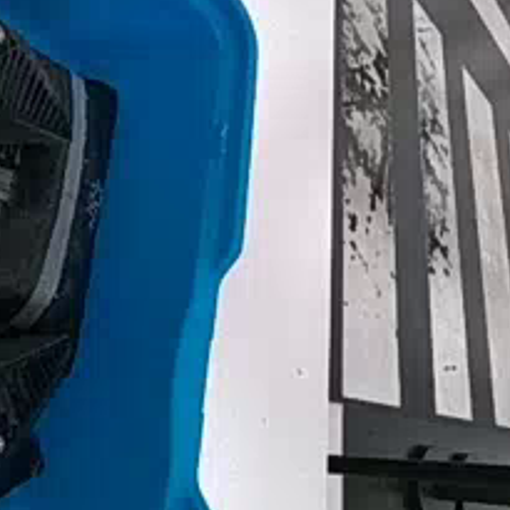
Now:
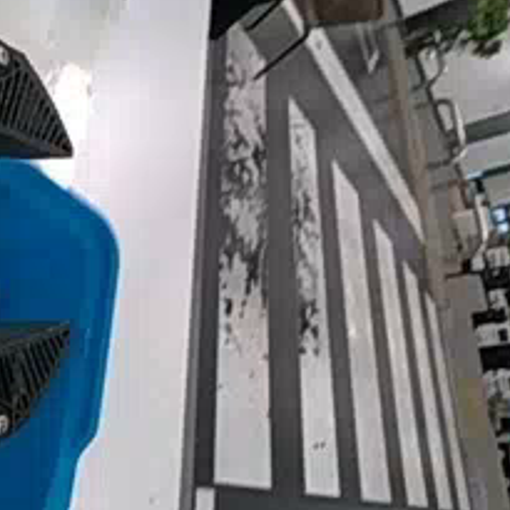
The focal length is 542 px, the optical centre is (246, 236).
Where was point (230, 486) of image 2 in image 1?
[358, 401]
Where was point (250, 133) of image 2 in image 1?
[370, 38]
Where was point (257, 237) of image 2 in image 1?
[381, 151]
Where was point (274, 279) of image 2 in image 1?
[401, 196]
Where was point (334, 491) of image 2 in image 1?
[467, 414]
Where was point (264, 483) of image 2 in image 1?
[394, 402]
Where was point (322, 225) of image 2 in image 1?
[451, 139]
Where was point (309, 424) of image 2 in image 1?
[439, 345]
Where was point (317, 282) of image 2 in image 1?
[447, 200]
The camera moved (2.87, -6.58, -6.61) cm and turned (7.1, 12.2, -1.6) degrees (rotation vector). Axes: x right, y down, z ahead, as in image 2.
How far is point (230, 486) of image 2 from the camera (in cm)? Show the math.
Match in image 1: (358, 401)
Lens distortion: small
With the camera's turn undone = (358, 401) rotated by (-7.1, -12.2, 1.6) degrees = (238, 475)
Disparity in y = 475 - 486 = -11 px
Pixels from centre = 475 - 236 = 239 px
Depth = (focal length * move down - pixels from centre * move ahead) / disparity = (542 * (-6.58) - 239 * (-6.61)) / (-11) = (-3566.36 - (-1579.79)) / (-11) = -1986.57 / (-11) = 180.6 cm
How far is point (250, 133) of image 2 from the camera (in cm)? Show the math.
Match in image 1: (370, 38)
Lens distortion: small
With the camera's turn undone = (370, 38) rotated by (-7.1, -12.2, 1.6) degrees = (254, 117)
Disparity in y = 117 - 133 = -16 px
Pixels from centre = 117 - 236 = -119 px
Depth = (focal length * move down - pixels from centre * move ahead) / disparity = (542 * (-6.58) - (-119) * (-6.61)) / (-16) = (-3566.36 - 786.59) / (-16) = -4352.95 / (-16) = 272.1 cm
